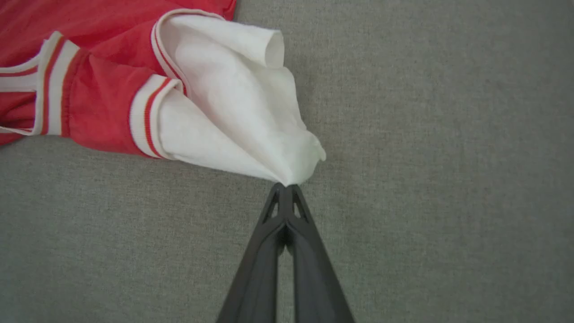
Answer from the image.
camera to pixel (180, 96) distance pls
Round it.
Maybe 0.13 m.
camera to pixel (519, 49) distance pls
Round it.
Maybe 0.19 m.
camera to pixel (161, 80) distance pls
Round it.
Maybe 0.13 m.
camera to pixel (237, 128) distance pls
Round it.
Maybe 0.13 m.
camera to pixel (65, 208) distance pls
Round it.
Maybe 0.17 m.
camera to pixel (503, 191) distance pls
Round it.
Maybe 0.15 m.
